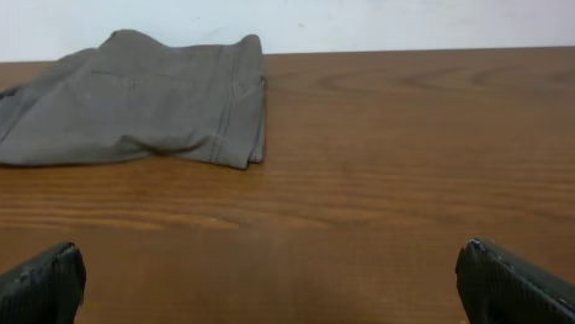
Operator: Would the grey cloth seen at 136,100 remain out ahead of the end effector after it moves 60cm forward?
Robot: Nope
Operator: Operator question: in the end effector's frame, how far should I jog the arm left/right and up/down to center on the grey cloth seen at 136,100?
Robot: Left: 14.9cm; down: 10.0cm
